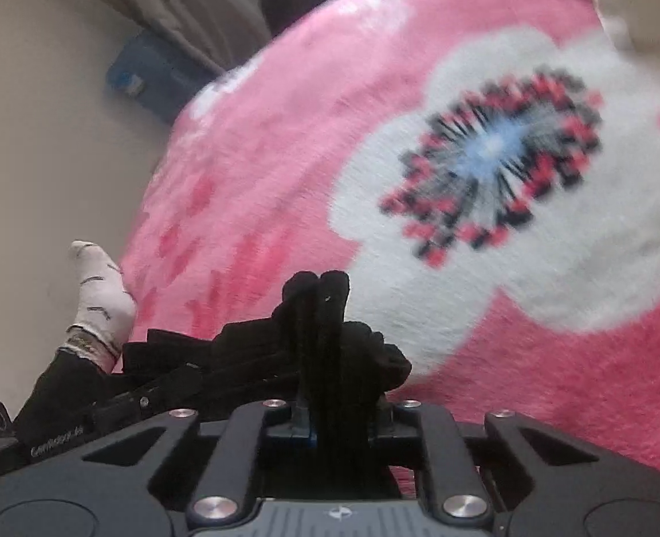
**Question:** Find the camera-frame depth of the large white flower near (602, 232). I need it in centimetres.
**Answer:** 14.5 centimetres

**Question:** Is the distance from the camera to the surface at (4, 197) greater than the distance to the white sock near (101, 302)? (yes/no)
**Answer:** yes

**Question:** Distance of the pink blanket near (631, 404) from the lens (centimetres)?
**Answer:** 10.8 centimetres

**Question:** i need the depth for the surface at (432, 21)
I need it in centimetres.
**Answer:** 32.4 centimetres

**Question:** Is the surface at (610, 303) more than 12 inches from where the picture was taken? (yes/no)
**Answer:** no

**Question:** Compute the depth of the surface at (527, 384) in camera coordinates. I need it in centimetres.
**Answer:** 13.8 centimetres

